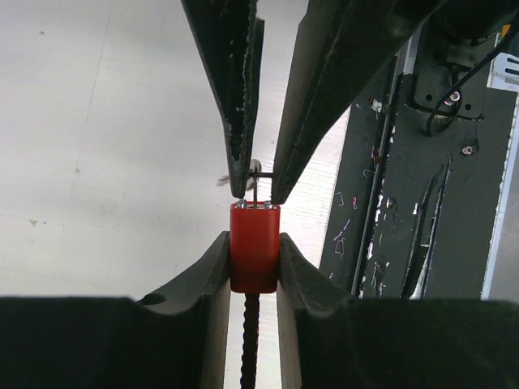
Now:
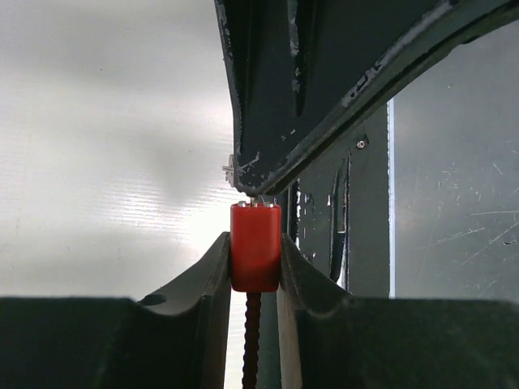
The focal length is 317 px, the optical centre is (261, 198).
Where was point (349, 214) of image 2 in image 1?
[438, 227]
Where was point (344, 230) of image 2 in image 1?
[428, 244]
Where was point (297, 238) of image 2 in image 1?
[371, 243]
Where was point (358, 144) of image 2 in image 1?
[464, 150]
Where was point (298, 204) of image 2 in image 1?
[378, 208]
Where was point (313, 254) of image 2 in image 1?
[386, 263]
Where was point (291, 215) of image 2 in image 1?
[369, 218]
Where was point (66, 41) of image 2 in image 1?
[178, 36]
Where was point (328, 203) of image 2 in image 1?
[414, 212]
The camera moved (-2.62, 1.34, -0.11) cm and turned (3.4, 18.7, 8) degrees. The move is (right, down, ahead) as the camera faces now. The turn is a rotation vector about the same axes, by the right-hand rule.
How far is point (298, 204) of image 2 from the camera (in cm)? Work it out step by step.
In image 1: (378, 208)
Lens distortion: small
With the camera's turn undone = (378, 208) rotated by (-3.4, -18.7, -8) degrees = (272, 217)
Parallax in x = 272 - 298 = -26 px
Pixels from centre = 272 - 261 = 11 px
Depth = (focal length × move right - pixels from centre × move ahead) / parallax = (317 × (-2.62) - 11 × (-0.11)) / (-26) = (-830.54 - (-1.21)) / (-26) = -829.33 / (-26) = 31.9 cm
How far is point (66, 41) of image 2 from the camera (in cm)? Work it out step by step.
In image 1: (178, 36)
Lens distortion: small
With the camera's turn undone = (178, 36) rotated by (-3.4, -18.7, -8) degrees = (32, 57)
Parallax in x = 32 - 66 = -34 px
Pixels from centre = 32 - 261 = -229 px
Depth = (focal length × move right - pixels from centre × move ahead) / parallax = (317 × (-2.62) - (-229) × (-0.11)) / (-34) = (-830.54 - 25.19) / (-34) = -855.73 / (-34) = 25.2 cm
